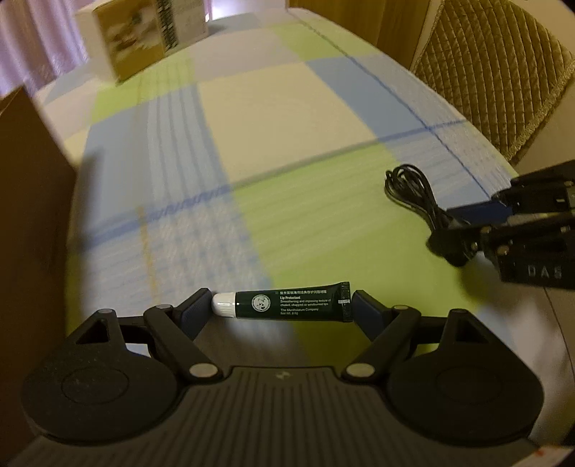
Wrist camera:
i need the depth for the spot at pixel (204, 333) Looks like 15.0 cm.
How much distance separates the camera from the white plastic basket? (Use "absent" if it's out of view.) absent
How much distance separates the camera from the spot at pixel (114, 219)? The depth is 18.9 cm.
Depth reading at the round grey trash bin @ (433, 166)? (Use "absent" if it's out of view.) absent
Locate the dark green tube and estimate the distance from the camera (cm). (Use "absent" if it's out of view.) (288, 305), 13.3 cm
